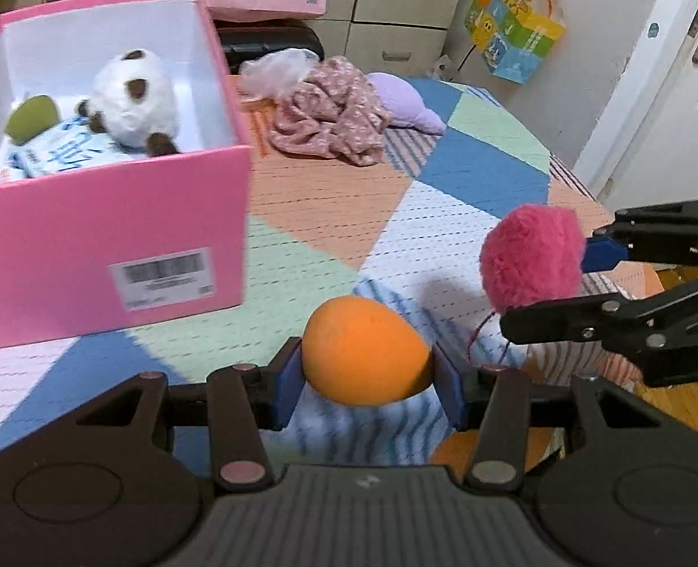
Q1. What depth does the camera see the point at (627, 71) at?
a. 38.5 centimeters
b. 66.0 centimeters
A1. b. 66.0 centimeters

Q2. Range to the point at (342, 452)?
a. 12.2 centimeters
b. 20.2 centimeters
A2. b. 20.2 centimeters

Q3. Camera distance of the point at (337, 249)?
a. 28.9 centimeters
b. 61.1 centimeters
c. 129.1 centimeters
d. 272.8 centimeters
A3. a. 28.9 centimeters

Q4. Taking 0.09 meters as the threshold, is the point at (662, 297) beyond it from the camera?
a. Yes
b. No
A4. a. Yes

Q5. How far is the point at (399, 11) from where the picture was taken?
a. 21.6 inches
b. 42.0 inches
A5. b. 42.0 inches

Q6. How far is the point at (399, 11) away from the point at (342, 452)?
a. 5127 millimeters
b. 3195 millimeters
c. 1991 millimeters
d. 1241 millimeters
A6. d. 1241 millimeters

